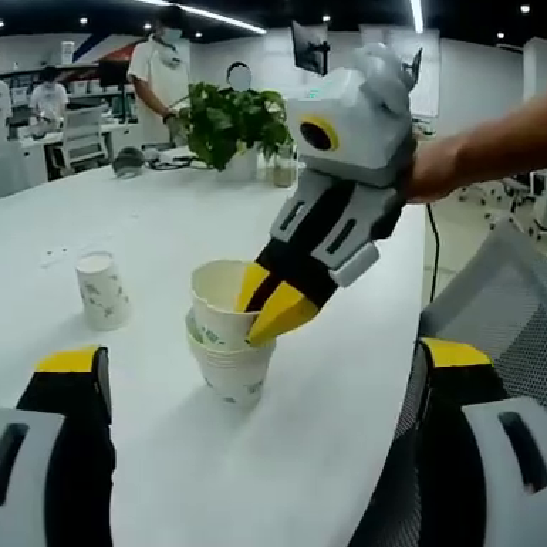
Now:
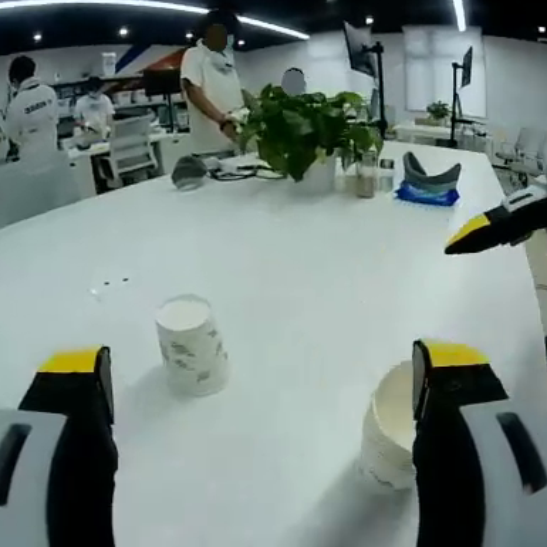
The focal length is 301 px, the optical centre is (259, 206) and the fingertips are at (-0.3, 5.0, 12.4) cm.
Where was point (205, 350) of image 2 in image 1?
[108, 290]
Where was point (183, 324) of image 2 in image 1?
[93, 269]
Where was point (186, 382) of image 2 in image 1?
[97, 317]
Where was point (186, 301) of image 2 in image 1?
[99, 255]
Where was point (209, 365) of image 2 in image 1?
[112, 303]
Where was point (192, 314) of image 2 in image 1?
[100, 263]
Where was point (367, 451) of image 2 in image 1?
[201, 361]
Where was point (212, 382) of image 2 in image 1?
[115, 318]
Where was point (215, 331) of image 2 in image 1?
[115, 276]
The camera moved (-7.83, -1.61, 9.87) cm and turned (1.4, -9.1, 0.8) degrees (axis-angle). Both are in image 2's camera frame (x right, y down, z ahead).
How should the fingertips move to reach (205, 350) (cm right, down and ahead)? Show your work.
Same point in image 1: (108, 290)
Lens distortion: significant, but it mostly cancels in the depth
With the camera's turn undone = (108, 290) rotated by (-1.4, 9.1, -0.8) degrees = (164, 294)
Parallax in y = 294 − 350 = -56 px
Pixels from centre = 294 − 206 = 88 px
Depth = (focal length × move down − pixels from centre × move ahead) ÷ parallax = (301 × (-1.61) − 88 × 9.87) ÷ (-56) = (-484.61 − 868.56) ÷ (-56) = -1353.17 ÷ (-56) = 24.2 cm
Right of the camera ≈ -4.8 cm
Down from the camera ≈ 12.8 cm
Offset = (right, down, depth) − fingertips = (-4.8, 12.8, 24.2) − (-0.3, 5.0, 12.4) = (-4.5, 7.8, 11.8) cm
Would closing now pinch that exact spot? no
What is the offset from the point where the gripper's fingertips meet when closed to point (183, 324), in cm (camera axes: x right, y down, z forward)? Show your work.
Same point in image 1: (93, 269)
Lens distortion: significant, but it mostly cancels in the depth
With the camera's turn undone = (93, 269) rotated by (-1.4, 9.1, -0.8) degrees = (151, 274)
Parallax in y = 274 − 324 = -50 px
Pixels from centre = 274 − 206 = 68 px
Depth = (focal length × move down − pixels from centre × move ahead) ÷ parallax = (301 × (-1.61) − 68 × 9.87) ÷ (-50) = (-484.61 − 671.16) ÷ (-50) = -1155.77 ÷ (-50) = 23.1 cm
Right of the camera ≈ -6.3 cm
Down from the camera ≈ 9.8 cm
Offset = (right, down, depth) − fingertips = (-6.3, 9.8, 23.1) − (-0.3, 5.0, 12.4) = (-6.0, 4.8, 10.7) cm
Would closing now pinch that exact spot? no
